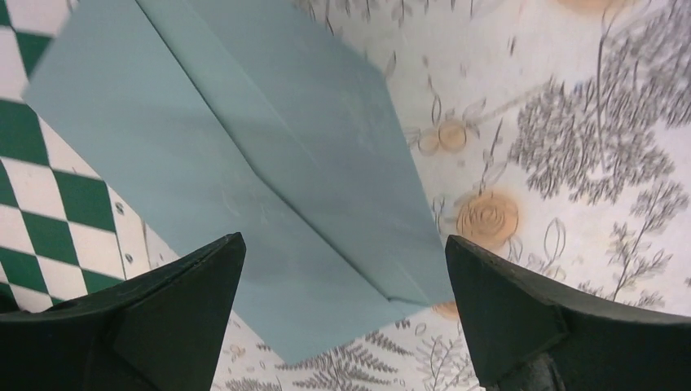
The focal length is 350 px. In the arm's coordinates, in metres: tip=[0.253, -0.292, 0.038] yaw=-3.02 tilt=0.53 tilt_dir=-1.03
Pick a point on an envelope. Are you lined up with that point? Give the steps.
Envelope: pixel (219, 107)
Where the gripper would land: (355, 217)
Offset right in the picture ≈ -0.066 m
Offset up in the picture ≈ 0.050 m
Picture right, in the arm's axes = (cos(yaw), sin(yaw)) = (cos(-3.02), sin(-3.02)) = (-0.993, -0.121)
Picture up, in the arm's axes = (-sin(yaw), cos(yaw)) = (0.121, -0.993)
Move = offset right · picture right + offset up · picture up = -0.066 · (-0.993, -0.121) + 0.050 · (0.121, -0.993) = (0.072, -0.042) m
New position = tip + move = (0.253, -0.292) + (0.072, -0.042) = (0.325, -0.334) m
Distance to move = √(0.072² + (-0.042)²) = 0.083 m
Lined up (within 0.02 m)? 0.083 ≥ 0.02, so no
